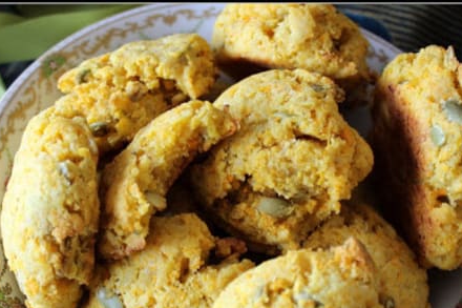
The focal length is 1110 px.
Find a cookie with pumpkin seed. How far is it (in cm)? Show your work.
Pixel: (434, 155)
Opposite edges: (421, 49), (448, 268)
Size in the image = √((448 − 421)² + (268 − 49)²) = 221 px
Physical size ≈ 7.3 cm
Depth = focal length × physical size ÷ size in the image = 1110 × 7.3 ÷ 221 = 36.7 cm
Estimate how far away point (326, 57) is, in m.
0.380
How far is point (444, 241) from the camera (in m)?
0.370
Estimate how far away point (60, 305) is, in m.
0.360
